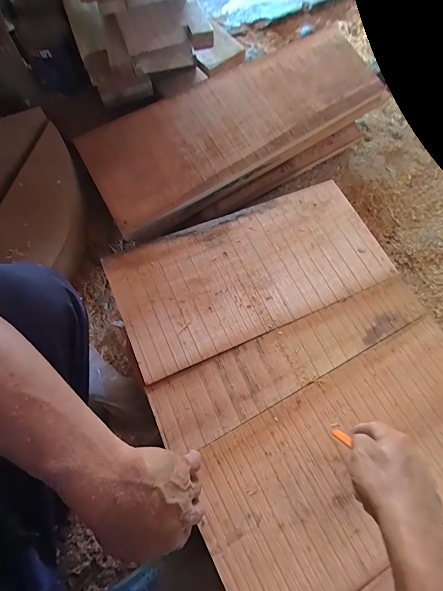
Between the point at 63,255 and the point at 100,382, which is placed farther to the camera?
the point at 63,255

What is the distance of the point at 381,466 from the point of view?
0.950 feet

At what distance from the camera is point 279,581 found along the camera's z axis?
433 mm

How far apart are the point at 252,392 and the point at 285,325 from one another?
0.427 feet

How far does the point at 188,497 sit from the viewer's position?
11.67 inches

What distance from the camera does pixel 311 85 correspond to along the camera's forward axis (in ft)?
2.49

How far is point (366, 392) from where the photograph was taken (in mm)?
529

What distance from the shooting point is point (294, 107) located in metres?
0.74

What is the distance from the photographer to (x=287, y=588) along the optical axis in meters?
0.43

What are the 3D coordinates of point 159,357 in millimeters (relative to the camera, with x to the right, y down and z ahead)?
(-104, 103, 533)

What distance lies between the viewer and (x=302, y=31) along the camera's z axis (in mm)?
981

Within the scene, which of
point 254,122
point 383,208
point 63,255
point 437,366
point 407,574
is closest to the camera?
point 407,574

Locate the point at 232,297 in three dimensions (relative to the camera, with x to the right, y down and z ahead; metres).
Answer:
(0.021, 0.004, 0.579)

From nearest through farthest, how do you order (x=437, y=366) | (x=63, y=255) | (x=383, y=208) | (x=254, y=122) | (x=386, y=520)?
(x=386, y=520) < (x=437, y=366) < (x=63, y=255) < (x=254, y=122) < (x=383, y=208)

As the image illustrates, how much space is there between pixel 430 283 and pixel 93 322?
783 mm

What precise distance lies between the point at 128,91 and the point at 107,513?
0.80 m

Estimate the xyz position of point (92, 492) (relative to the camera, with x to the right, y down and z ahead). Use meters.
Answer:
(-0.092, 0.141, 0.229)

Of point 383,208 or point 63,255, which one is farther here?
point 383,208

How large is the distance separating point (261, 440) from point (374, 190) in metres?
0.70

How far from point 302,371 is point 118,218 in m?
0.47

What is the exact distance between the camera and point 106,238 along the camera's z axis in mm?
726

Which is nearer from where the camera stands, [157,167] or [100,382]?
[100,382]

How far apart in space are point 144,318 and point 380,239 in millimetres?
604
